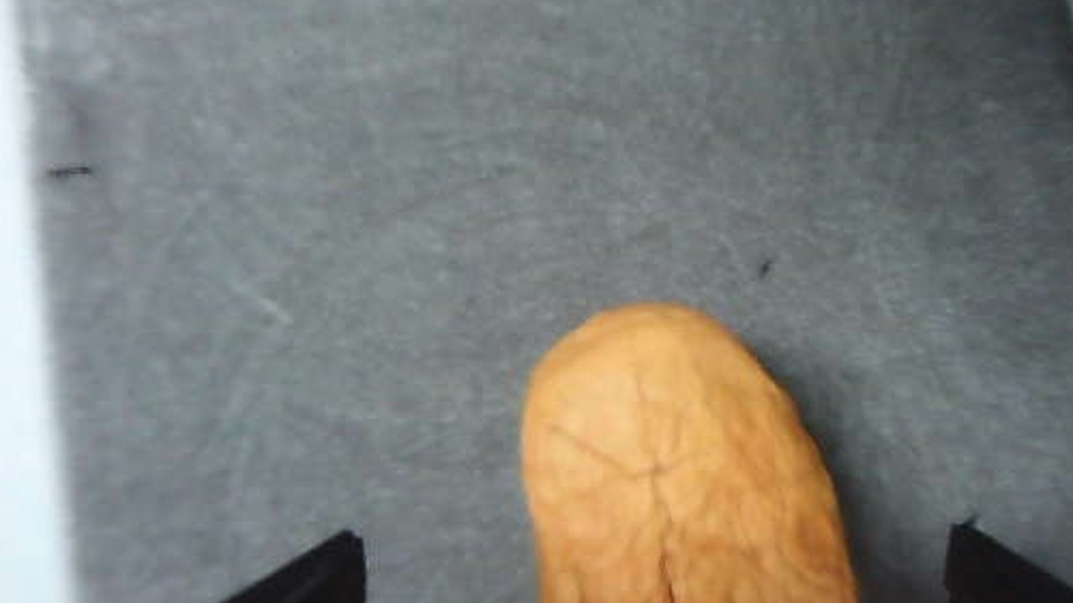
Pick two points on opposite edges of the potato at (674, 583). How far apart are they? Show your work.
Physical size ≈ 4.7 cm
Edges: (542, 602), (848, 560)
Size in the image = √((848 - 542)² + (602 - 560)²) = 309 px
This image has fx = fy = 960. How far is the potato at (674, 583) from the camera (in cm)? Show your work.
Depth = focal length × physical size / size in the image = 960 × 4.7 / 309 = 14.6 cm
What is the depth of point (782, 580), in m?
0.14
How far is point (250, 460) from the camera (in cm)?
18.3
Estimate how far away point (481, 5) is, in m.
0.20
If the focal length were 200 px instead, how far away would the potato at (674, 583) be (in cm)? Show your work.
Depth = focal length × physical size / size in the image = 200 × 4.7 / 309 = 3.0 cm
